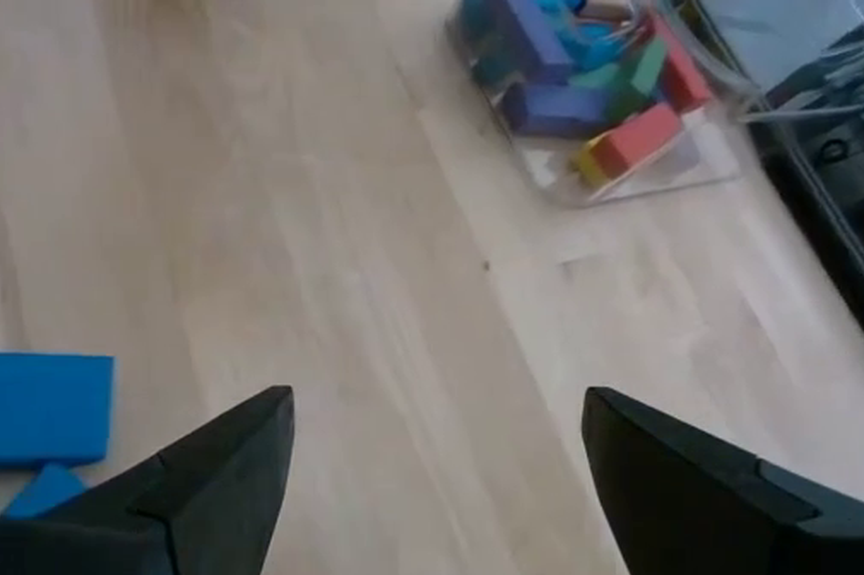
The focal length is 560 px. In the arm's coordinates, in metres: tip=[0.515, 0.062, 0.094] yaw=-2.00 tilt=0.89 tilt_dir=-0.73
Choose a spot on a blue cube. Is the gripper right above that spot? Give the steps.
Blue cube: pixel (31, 399)
Going straight down, the gripper lands at: (324, 486)
Gap right in the picture ≈ -0.088 m
Gap up in the picture ≈ 0.012 m
Picture right, in the arm's axes = (cos(yaw), sin(yaw)) = (cos(-2.00), sin(-2.00)) = (-0.416, -0.909)
Picture up, in the arm's axes = (-sin(yaw), cos(yaw)) = (0.909, -0.416)
Move = gap right × picture right + gap up × picture up = -0.088 × (-0.416, -0.909) + 0.012 × (0.909, -0.416) = (0.048, 0.075) m
Target = tip + move = (0.515, 0.062) + (0.048, 0.075) = (0.563, 0.137) m
Distance to move = √(0.048² + 0.075²) = 0.089 m
Lined up (within 0.02 m)? 0.089 ≥ 0.02, so no
